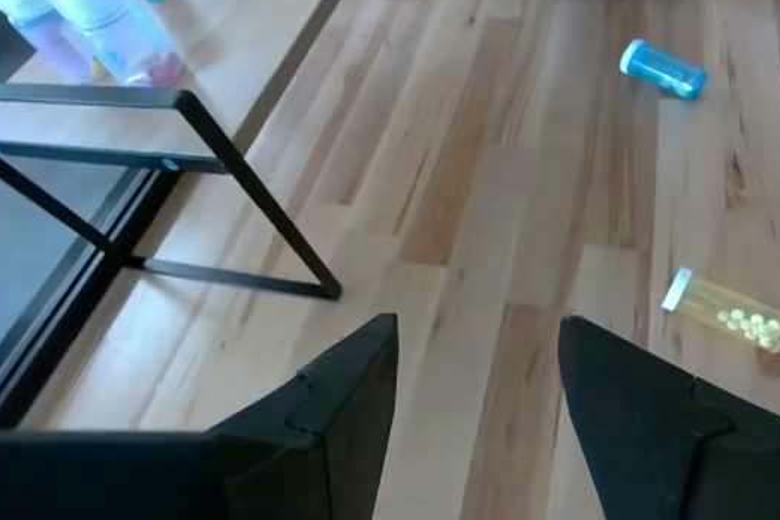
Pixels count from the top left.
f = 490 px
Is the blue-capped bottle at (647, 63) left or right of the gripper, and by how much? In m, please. 0.149 right
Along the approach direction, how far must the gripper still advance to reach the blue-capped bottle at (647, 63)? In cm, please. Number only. 31.2
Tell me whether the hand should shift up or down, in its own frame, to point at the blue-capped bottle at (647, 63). up
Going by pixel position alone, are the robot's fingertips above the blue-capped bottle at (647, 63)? no
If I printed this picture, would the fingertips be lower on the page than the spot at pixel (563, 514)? no
